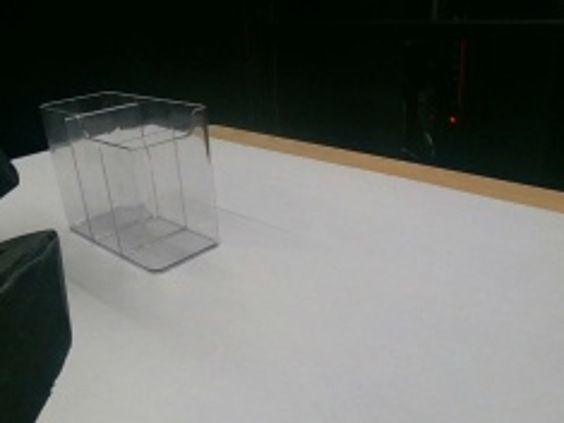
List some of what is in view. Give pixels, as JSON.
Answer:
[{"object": "clear divided box", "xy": [130, 176]}]

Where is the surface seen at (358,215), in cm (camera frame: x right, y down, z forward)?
(6.1, 0.3, 41.9)

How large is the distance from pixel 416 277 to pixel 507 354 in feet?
0.265

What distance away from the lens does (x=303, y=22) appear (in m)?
1.420

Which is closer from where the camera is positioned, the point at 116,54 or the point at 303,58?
the point at 116,54

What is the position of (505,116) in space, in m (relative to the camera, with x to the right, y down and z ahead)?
(0.720, -0.306, 1.692)

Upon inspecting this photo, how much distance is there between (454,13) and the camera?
6.562 ft

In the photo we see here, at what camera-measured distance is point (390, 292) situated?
1.027 ft

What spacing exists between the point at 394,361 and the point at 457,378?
2.9cm

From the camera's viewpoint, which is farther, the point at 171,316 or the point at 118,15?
the point at 118,15

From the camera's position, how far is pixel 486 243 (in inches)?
14.31

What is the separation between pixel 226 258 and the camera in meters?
0.363

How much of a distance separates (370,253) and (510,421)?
157mm

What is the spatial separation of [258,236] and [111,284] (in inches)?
4.37

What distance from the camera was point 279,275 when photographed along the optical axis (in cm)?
33.7

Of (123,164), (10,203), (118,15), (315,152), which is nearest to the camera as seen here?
(123,164)

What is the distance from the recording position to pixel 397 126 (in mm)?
1683

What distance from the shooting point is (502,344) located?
0.864 ft
